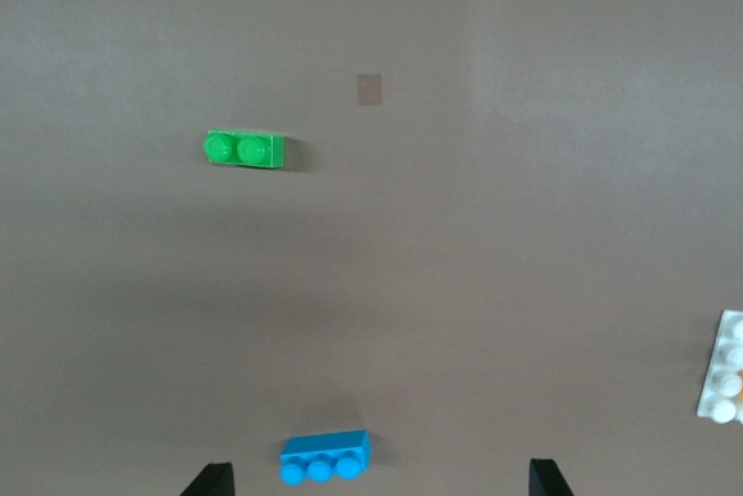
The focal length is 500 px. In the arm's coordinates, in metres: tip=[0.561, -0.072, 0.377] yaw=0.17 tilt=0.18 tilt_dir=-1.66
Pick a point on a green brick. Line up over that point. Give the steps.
Green brick: at (233, 147)
Where the gripper would land: (422, 247)
Gap right in the image ≈ -0.180 m
Gap up in the image ≈ 0.107 m
Image right, in the arm's axes = (cos(yaw), sin(yaw)) = (cos(0.17), sin(0.17)) = (0.986, 0.169)
Image up, in the arm's axes = (-sin(yaw), cos(yaw)) = (-0.169, 0.986)
Move = gap right × image right + gap up × image up = -0.180 × (0.986, 0.169) + 0.107 × (-0.169, 0.986) = (-0.196, 0.075) m
Goal = tip + move = (0.561, -0.072) + (-0.196, 0.075) = (0.365, 0.003) m
Length of the move = √((-0.196)² + 0.075²) = 0.210 m
Already lined up (within 0.02 m)? 0.210 ≥ 0.02, so no
